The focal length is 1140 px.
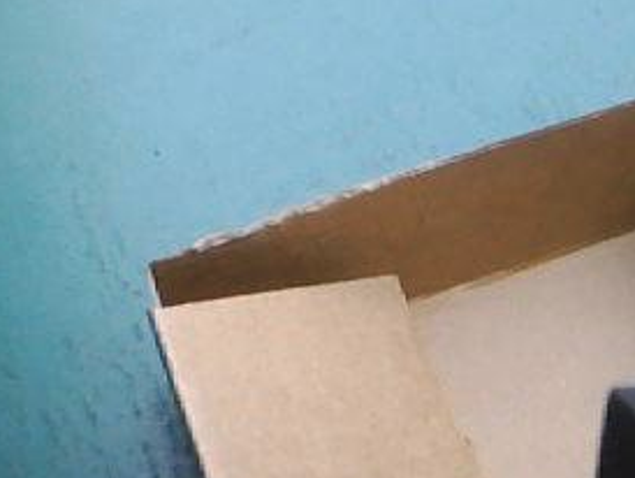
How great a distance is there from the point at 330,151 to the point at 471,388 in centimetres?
11.3

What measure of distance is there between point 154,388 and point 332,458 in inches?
4.75

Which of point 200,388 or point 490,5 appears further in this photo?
point 490,5

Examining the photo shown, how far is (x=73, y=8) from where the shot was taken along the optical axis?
499 mm

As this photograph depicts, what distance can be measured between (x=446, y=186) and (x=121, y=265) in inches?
5.91

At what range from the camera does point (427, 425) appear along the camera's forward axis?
0.370 m

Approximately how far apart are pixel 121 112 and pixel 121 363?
0.109 m

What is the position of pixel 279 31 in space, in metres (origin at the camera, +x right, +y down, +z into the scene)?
(-0.017, -0.091, 0.499)

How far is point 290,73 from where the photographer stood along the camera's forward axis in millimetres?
492

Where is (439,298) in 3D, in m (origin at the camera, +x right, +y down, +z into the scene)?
(0.048, 0.023, 0.458)

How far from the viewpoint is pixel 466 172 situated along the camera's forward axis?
37.2cm

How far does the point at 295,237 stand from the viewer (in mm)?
369

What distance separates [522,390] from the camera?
1.465ft

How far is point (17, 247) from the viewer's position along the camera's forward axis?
1.511ft

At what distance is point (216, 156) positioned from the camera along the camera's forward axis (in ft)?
1.566

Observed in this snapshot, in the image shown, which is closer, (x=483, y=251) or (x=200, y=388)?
(x=200, y=388)

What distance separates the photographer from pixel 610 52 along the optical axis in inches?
19.71

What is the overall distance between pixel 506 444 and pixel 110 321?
15.9cm

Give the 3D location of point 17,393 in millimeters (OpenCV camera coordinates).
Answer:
(-116, 59, 440)

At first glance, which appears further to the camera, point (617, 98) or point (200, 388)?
point (617, 98)

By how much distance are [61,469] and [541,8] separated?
28.1 centimetres
